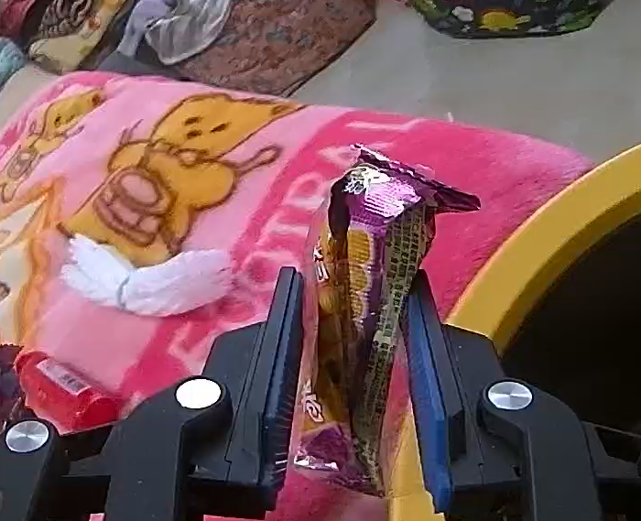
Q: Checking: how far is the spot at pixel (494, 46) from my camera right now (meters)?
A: 1.137 meters.
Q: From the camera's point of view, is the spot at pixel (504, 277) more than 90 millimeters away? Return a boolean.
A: True
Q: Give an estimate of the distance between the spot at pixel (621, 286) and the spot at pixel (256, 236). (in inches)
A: 8.4 inches.
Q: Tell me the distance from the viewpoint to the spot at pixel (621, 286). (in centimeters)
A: 22.3 centimeters.
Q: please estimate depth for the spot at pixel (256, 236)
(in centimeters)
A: 34.8 centimeters.
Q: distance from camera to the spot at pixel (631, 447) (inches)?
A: 3.0 inches.
